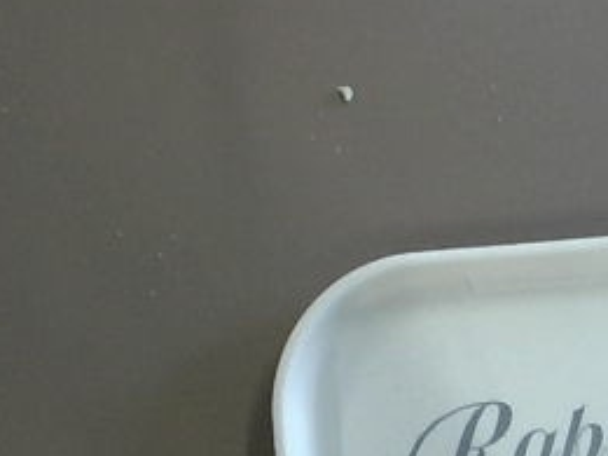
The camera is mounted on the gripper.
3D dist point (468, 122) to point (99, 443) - 11.6 cm.
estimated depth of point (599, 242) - 25.5 cm.
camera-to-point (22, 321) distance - 25.4 cm.
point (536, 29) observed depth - 26.9 cm.
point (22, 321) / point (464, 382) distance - 10.4 cm.
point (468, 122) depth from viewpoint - 26.5 cm.
